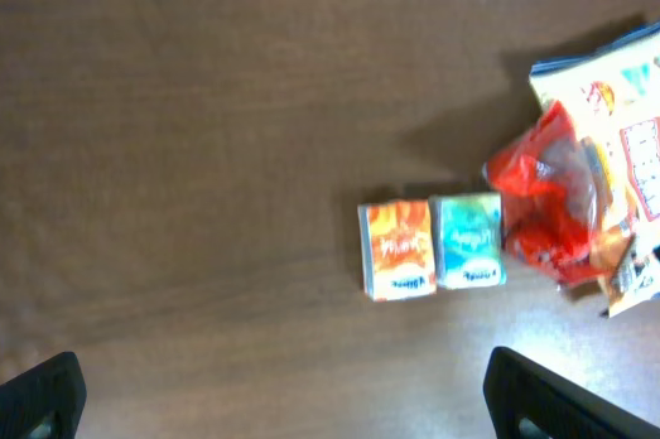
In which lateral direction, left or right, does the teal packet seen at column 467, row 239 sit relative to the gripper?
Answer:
right
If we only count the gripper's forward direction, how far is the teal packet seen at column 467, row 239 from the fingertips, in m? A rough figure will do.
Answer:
approximately 0.22 m
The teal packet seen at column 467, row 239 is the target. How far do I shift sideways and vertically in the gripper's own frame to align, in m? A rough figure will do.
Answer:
0.14 m right; 0.08 m down
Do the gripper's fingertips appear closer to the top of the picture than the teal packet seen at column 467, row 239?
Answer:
no
